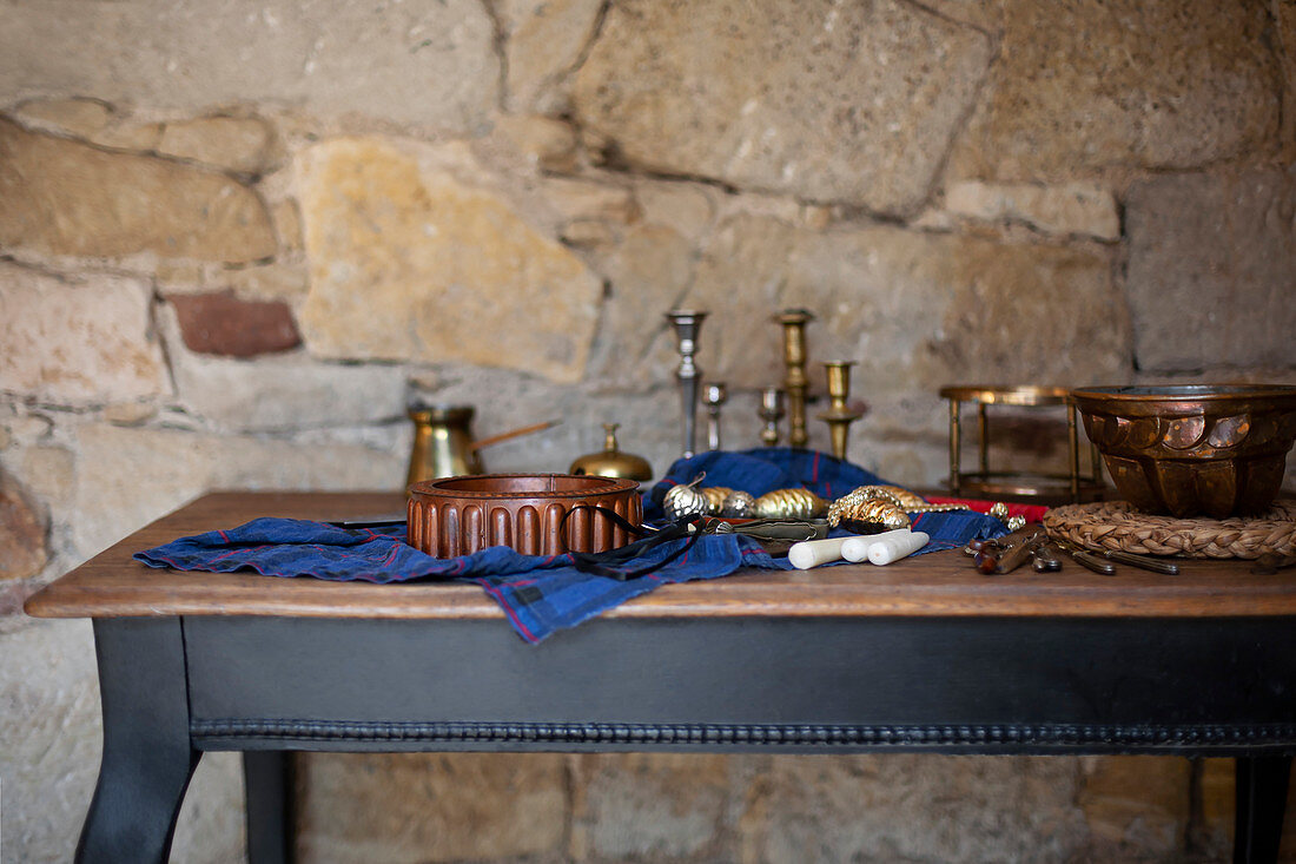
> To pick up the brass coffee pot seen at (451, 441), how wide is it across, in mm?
That'd be about 90 mm.
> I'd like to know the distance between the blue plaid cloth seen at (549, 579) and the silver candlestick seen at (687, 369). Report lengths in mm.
530 mm or so.
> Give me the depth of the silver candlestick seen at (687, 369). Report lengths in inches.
Roughly 62.5 in.
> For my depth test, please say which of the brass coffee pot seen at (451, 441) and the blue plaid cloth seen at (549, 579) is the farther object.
The brass coffee pot is further away.
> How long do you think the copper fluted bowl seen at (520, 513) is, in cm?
Somewhere around 21.1 cm.
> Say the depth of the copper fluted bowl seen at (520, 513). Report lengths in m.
Close to 1.179 m.
